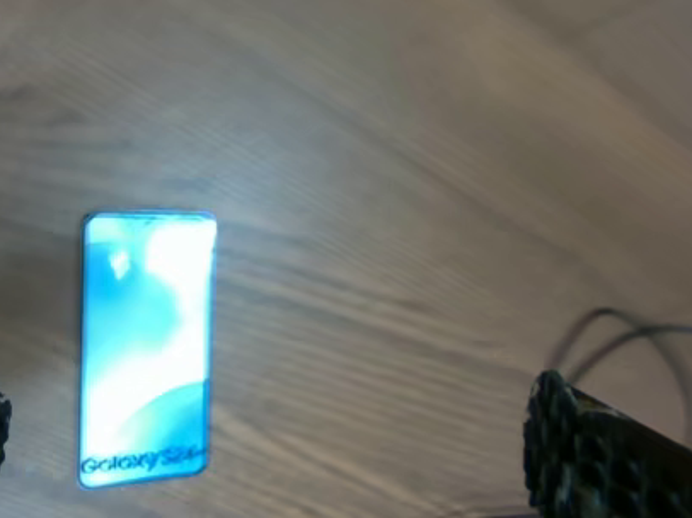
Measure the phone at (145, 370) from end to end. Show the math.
Real size ≈ 15.8 cm
Edge pixels: (143, 479), (150, 211)
Size in the image = sqrt((150 - 143)^2 + (479 - 211)^2) = 268 px
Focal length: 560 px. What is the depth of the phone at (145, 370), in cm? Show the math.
Distance from the camera = focal length * real size / size in the image = 560 * 15.8 / 268 = 33.0 cm
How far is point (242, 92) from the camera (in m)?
0.36
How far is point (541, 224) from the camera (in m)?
0.44
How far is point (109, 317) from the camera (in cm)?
32.0
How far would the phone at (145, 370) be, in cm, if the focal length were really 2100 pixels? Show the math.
Distance from the camera = focal length * real size / size in the image = 2100 * 15.8 / 268 = 123.8 cm
